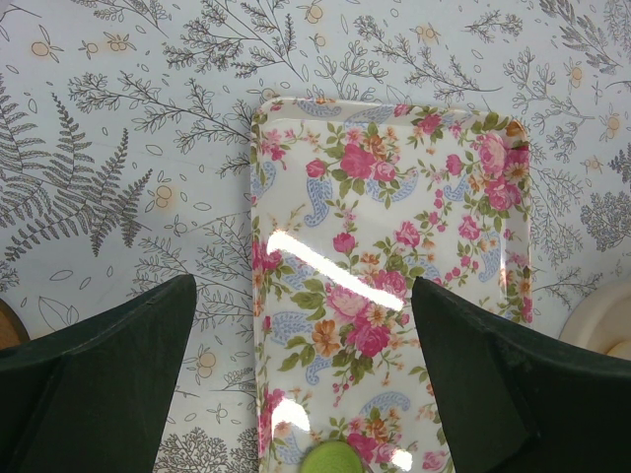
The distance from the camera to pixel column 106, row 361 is 8.4 cm.
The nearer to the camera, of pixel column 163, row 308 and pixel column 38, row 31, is pixel column 163, row 308.
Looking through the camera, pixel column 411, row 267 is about 28.1 cm away.
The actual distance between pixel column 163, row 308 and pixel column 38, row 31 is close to 21.0 cm.
